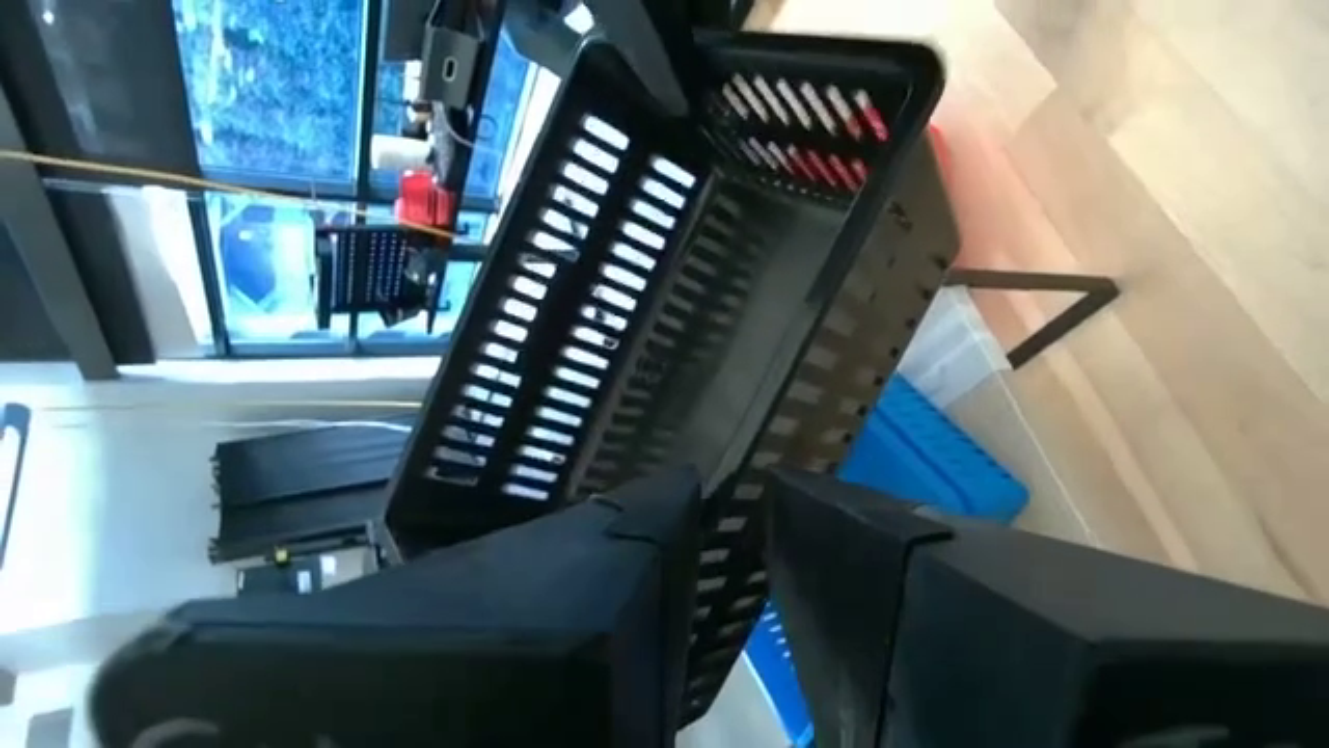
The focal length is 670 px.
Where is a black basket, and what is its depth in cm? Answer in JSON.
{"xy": [648, 354], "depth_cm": 26.1}
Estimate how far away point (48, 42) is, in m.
2.10
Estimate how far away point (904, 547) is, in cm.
6.3
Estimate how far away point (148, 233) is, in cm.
257.1
